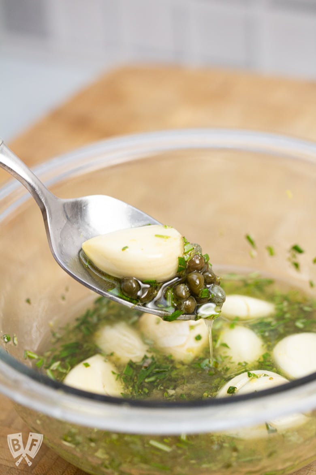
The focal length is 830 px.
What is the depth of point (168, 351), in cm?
25.4
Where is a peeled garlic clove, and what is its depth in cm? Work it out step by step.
Position in the image: (137, 252)
Edges: (84, 252), (182, 252)
Apparent span = 182 - 84 = 98 px
Actual span: about 2.8 cm
Depth = focal length * actual span / apparent span = 830 * 2.8 / 98 = 23.7 cm
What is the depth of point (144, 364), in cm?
24.9
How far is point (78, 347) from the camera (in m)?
0.260
